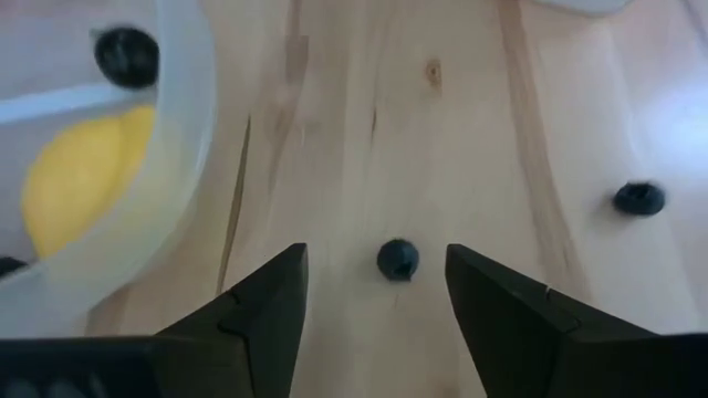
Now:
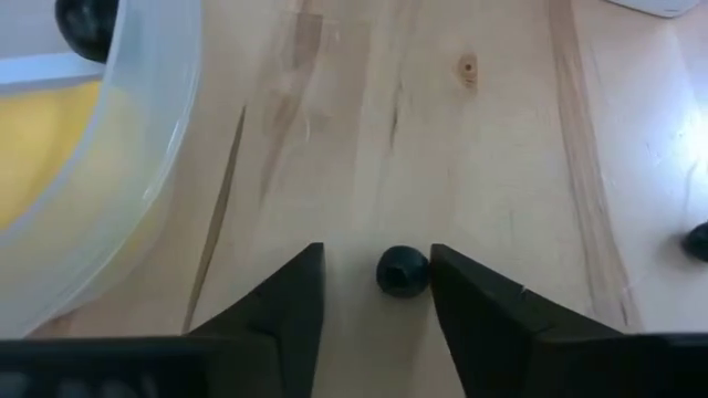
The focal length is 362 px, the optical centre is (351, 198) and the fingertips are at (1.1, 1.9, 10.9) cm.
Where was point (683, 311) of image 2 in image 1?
[614, 254]
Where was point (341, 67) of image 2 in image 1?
[326, 79]
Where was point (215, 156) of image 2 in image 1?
[229, 160]
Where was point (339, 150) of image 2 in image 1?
[328, 152]
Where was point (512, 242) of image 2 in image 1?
[476, 214]
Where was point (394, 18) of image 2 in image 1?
[369, 33]
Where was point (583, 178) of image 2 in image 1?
[533, 158]
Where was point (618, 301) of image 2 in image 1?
[562, 251]
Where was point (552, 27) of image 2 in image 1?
[504, 30]
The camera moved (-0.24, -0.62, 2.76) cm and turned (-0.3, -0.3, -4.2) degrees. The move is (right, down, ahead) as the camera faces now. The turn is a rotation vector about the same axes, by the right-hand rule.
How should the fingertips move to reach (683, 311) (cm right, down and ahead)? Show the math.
Match in image 1: (614, 254)
Lens distortion: small
Without the rotation = (614, 254) rotated by (0.3, 0.3, 4.2) degrees = (612, 271)
Disparity in x = 612 - 683 = -71 px
Pixels from centre = 612 - 351 = 261 px
Depth = (focal length * move right - pixels from centre * move ahead) / disparity = (362 * (-0.24) - 261 * 2.76) / (-71) = (-86.88 - 720.36) / (-71) = -807.24 / (-71) = 11.4 cm
Right of the camera ~ 10.6 cm
Down from the camera ~ 3.6 cm
From the fingertips = (right, down, depth) - fingertips = (10.6, 3.6, 11.4) - (1.1, 1.9, 10.9) = (9.5, 1.7, 0.5) cm
Between the fingers? no
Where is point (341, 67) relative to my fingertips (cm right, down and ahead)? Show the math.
Match in image 1: (326, 79)
Lens distortion: small
Without the rotation = (326, 79) rotated by (0.3, 0.3, 4.2) degrees = (337, 75)
Disparity in y = 75 - 67 = 8 px, too small to triangulate
Depth ~ 14.3 cm
Right of the camera = (x - centre x) * depth / focal length = (341 - 351) * 14.3 / 362 = -0.4 cm
Down from the camera = (y - centre y) * depth / focal length = (67 - 198) * 14.3 / 362 = -5.2 cm
From the fingertips = (right, down, depth) - fingertips = (-0.4, -5.2, 14.3) - (1.1, 1.9, 10.9) = (-1.5, -7.1, 3.4) cm
Between the fingers? no
